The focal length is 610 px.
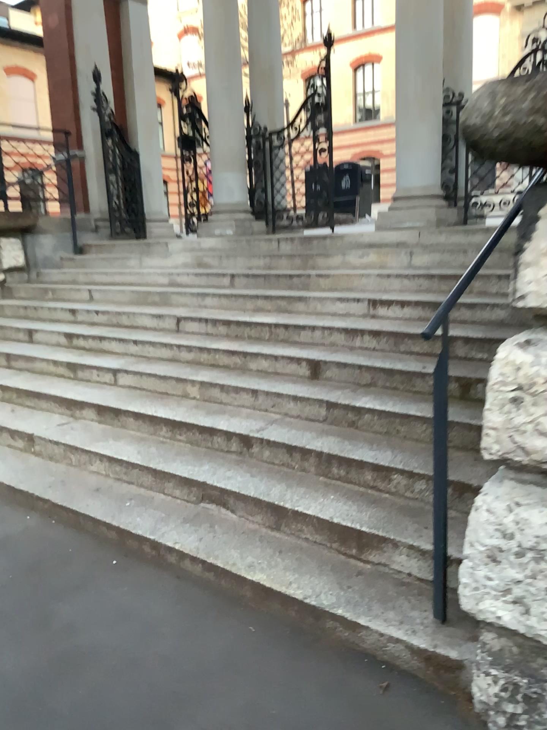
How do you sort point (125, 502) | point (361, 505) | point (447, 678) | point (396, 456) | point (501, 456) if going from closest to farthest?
point (501, 456) < point (447, 678) < point (361, 505) < point (396, 456) < point (125, 502)

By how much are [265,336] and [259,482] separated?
4.63 ft

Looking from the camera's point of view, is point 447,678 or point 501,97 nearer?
point 501,97

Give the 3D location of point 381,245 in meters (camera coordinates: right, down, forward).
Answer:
(0.89, -0.91, 4.97)

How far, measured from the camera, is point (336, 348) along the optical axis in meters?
3.70

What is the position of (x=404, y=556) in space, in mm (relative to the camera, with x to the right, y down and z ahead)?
(508, 764, 2340)

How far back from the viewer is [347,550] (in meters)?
2.45

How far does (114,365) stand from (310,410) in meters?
1.73

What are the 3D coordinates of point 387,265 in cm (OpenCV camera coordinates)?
(87, -69, 457)

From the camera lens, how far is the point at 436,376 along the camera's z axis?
2.38m

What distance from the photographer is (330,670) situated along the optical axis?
203 cm

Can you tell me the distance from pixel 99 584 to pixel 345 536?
40.3 inches

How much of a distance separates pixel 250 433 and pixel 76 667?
1441mm

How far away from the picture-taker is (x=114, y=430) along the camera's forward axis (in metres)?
3.65

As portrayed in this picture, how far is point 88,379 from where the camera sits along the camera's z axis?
4344mm

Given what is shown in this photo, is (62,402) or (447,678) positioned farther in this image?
(62,402)

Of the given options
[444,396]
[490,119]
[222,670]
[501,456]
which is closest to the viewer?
[490,119]

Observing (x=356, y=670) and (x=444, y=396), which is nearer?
(x=356, y=670)

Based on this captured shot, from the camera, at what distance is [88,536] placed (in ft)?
9.43

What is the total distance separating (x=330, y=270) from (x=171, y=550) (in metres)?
2.73

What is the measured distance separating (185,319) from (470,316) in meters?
2.13

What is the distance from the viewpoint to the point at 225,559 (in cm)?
250

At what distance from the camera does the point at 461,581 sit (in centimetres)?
174
